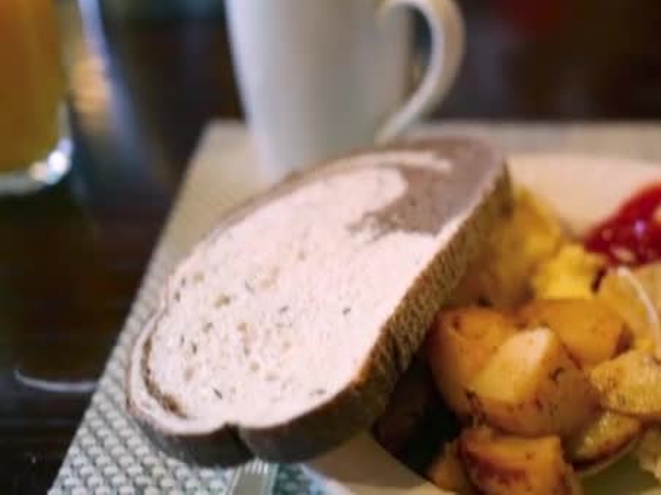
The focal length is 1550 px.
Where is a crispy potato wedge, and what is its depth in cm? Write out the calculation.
Pixel: (533, 387)
Endpoints: (474, 378), (596, 399)
Apparent size = √((596 − 474)² + (399 − 378)²) = 124 px
True size ≈ 3.9 cm
Distance from the camera = focal length × true size / apparent size = 1550 × 3.9 / 124 = 48.8 cm
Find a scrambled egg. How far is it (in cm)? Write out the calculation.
Pixel: (511, 256)
Endpoints: (470, 304), (546, 206)
Apparent size = √((546 − 470)² + (304 − 206)²) = 124 px
True size ≈ 4.7 cm
Distance from the camera = focal length × true size / apparent size = 1550 × 4.7 / 124 = 58.8 cm
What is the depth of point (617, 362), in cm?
51.3
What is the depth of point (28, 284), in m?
0.62
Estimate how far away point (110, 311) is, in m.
0.61
